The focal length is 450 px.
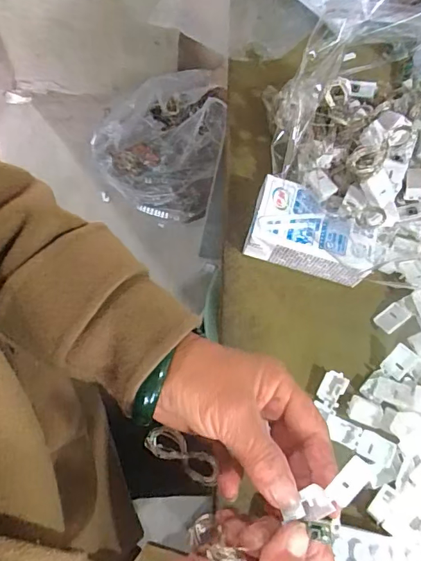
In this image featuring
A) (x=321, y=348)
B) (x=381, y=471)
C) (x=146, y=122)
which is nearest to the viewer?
(x=381, y=471)

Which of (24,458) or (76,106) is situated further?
(76,106)

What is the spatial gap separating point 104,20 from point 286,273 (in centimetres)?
89.7

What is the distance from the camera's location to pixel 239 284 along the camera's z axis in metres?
0.40

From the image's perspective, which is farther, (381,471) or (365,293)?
(365,293)

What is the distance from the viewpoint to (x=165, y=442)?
0.31 metres

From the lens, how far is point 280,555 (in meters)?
0.23

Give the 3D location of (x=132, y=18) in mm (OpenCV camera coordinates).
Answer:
(-175, -586, 1009)

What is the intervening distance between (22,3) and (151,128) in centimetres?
38.0

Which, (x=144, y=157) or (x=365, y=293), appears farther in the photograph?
(x=144, y=157)

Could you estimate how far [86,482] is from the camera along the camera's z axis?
0.37 m

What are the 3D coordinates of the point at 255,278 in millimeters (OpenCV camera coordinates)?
(40, -2, 408)

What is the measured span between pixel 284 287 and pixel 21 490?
264 mm

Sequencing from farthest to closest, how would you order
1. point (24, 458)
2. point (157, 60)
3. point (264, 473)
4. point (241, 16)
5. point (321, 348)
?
1. point (157, 60)
2. point (241, 16)
3. point (321, 348)
4. point (264, 473)
5. point (24, 458)

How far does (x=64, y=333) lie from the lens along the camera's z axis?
0.26 m

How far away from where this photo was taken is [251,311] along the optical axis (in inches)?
15.55

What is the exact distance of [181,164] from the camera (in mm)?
1070

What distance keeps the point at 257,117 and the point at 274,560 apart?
1.273ft

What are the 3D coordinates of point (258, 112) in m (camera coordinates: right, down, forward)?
(0.050, -0.173, 0.464)

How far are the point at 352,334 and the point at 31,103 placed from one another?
3.830 ft

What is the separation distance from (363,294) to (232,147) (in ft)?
0.63

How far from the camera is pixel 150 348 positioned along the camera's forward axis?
0.826ft

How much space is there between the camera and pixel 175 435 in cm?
30.4
